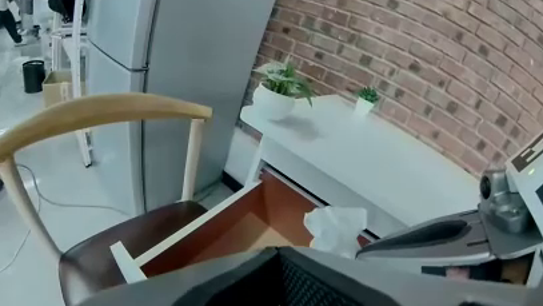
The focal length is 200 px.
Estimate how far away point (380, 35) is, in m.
0.644
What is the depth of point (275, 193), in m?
0.405
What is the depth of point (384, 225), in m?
0.275
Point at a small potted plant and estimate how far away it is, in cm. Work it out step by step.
Location: (282, 86)
Endpoints: (266, 63), (290, 111)
Size in pixels = sqrt((290 - 266)^2 + (111 - 63)^2) = 54 px
Real size: about 7.2 cm
Distance = focal length * real size / size in pixels = 200 * 7.2 / 54 = 26.7 cm
